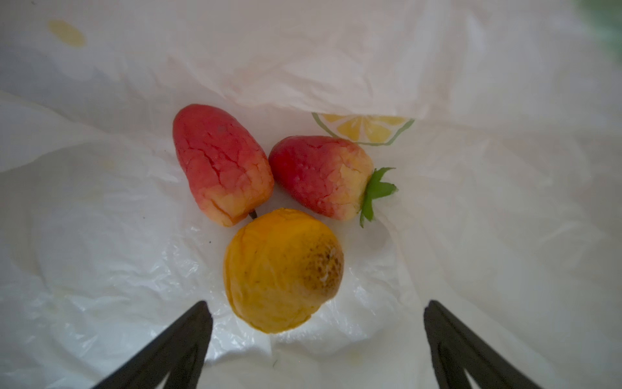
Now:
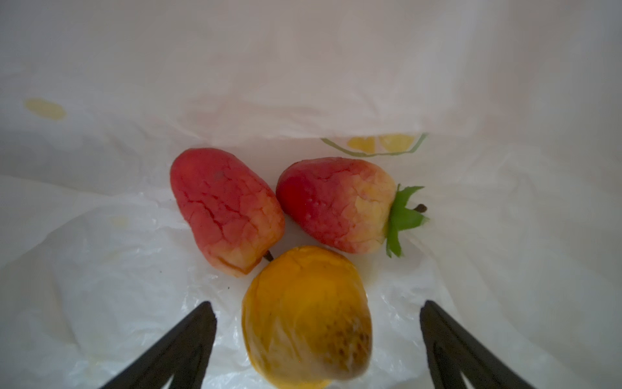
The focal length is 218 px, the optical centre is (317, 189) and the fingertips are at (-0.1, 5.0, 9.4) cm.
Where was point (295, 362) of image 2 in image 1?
[275, 289]
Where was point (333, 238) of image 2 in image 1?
[317, 198]
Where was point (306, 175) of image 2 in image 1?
[300, 144]
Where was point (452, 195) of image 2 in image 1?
[417, 184]
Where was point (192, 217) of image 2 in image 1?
[191, 162]
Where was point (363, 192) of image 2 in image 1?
[348, 161]
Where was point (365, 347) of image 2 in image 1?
[338, 270]
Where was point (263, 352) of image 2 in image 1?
[245, 286]
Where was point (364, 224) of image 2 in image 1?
[346, 188]
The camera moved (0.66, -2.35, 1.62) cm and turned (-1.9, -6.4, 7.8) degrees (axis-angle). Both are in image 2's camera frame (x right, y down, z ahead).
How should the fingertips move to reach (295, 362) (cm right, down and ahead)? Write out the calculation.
In image 1: (275, 289)
Lens distortion: small
With the camera's turn undone = (275, 289) rotated by (1.9, 6.4, -7.8) degrees = (313, 282)
Shift in y = 282 - 362 = -80 px
Pixels from centre = 282 - 189 = 93 px
Depth = (focal length × move down - pixels from centre × move ahead) / shift = (218 × (-2.35) - 93 × 1.62) / (-80) = (-512.3 - 150.66) / (-80) = -662.96 / (-80) = 8.3 cm
Right of the camera ≈ -0.8 cm
Down from the camera ≈ 6.2 cm
From the fingertips = (right, down, depth) - fingertips = (-0.8, 6.2, 8.3) - (-0.1, 5.0, 9.4) = (-0.7, 1.2, -1.1) cm
Is that point where the fingertips would close? yes
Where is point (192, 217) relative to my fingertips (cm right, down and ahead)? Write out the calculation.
In image 1: (191, 162)
Lens distortion: small, but non-square pixels can throw off triangulation
Depth ≈ 11.2 cm
Right of the camera = (x - centre x) × depth / focal length = (192 - 317) × 11.2 / 218 = -6.4 cm
Down from the camera = (y - centre y) × depth / focal length = (217 - 189) × 11.2 / 218 = 1.4 cm
From the fingertips = (right, down, depth) - fingertips = (-6.4, 1.4, 11.2) - (-0.1, 5.0, 9.4) = (-6.3, -3.6, 1.8) cm
Is that point where the fingertips would close? no
